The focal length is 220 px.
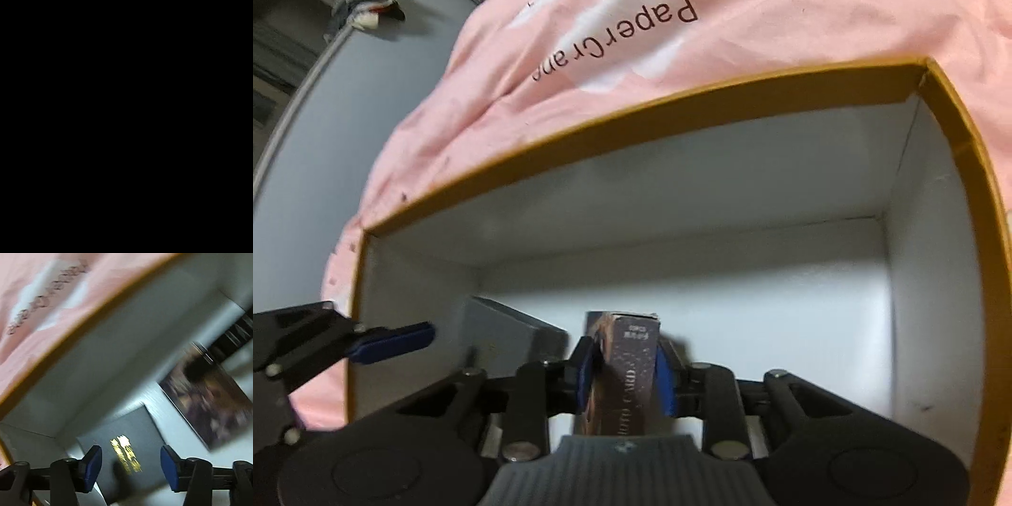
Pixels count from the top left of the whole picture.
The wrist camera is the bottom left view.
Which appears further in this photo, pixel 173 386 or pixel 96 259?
pixel 96 259

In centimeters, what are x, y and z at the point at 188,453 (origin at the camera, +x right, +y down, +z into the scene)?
(6.2, 7.3, 20.5)

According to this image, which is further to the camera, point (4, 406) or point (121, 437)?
point (121, 437)

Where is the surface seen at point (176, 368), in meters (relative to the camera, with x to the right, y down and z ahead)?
(0.050, -0.011, 0.217)

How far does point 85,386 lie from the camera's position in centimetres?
22.0

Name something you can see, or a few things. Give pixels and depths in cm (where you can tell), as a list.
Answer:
- dark grey box (128, 437): 19.8 cm
- card box (210, 393)

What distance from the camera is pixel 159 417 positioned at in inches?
8.81

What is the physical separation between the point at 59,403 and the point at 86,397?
3.5 centimetres

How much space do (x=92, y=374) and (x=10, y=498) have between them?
0.164 meters

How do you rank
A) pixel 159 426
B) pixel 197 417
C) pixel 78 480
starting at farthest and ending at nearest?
pixel 159 426
pixel 197 417
pixel 78 480

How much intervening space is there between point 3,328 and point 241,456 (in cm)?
39.2

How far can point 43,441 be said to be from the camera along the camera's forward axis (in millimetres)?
207

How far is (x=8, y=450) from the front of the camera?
0.142 metres

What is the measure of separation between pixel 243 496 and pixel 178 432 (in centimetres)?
15.5

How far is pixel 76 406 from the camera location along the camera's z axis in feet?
0.761

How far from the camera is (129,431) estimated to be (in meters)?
0.200

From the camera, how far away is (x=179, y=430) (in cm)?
21.5

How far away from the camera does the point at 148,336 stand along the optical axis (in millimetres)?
238
